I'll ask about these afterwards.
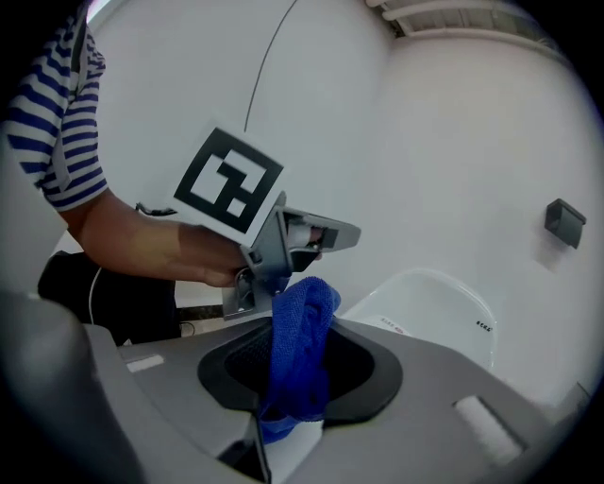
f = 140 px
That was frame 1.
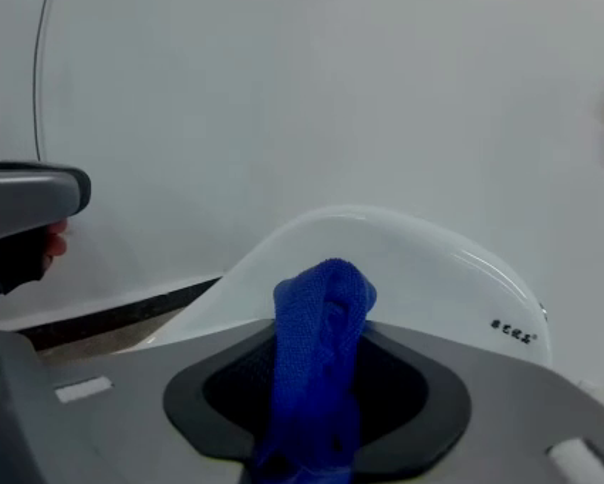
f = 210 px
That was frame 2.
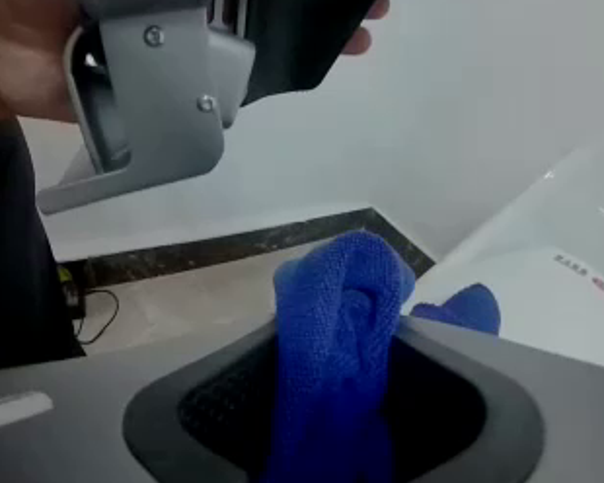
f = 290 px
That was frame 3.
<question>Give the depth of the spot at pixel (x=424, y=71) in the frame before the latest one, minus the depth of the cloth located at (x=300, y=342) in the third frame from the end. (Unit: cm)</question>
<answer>28.5cm</answer>
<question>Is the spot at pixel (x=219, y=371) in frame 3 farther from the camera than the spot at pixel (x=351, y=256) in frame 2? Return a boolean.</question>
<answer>false</answer>
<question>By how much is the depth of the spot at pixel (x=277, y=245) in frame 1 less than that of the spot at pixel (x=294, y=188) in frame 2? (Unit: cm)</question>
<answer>50.1cm</answer>
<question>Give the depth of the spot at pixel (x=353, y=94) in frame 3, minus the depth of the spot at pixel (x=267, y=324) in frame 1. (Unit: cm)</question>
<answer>57.6cm</answer>
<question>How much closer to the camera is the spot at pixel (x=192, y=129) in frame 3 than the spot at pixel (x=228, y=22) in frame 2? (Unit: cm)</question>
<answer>36.0cm</answer>
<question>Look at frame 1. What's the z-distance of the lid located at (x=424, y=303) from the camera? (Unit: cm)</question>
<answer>~29.9cm</answer>
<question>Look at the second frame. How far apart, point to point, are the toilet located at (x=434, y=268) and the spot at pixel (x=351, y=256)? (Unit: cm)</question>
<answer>~9.4cm</answer>
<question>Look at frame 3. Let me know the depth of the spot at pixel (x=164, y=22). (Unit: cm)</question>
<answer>~6.6cm</answer>
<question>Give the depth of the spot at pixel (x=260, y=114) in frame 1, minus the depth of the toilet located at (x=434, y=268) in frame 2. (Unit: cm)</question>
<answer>24.5cm</answer>
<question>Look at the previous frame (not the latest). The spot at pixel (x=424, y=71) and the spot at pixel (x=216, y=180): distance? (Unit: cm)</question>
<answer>~70.9cm</answer>
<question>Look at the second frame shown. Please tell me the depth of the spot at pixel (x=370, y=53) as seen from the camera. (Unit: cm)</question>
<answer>~40.5cm</answer>
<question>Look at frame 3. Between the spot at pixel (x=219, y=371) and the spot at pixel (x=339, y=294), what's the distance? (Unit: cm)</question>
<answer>~3.4cm</answer>
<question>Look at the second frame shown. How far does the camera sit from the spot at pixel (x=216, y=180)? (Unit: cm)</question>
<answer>~71.8cm</answer>
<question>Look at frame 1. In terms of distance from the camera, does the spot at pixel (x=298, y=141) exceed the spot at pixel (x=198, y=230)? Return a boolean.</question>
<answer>true</answer>
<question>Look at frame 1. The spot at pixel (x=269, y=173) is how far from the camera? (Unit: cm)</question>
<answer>~10.0cm</answer>
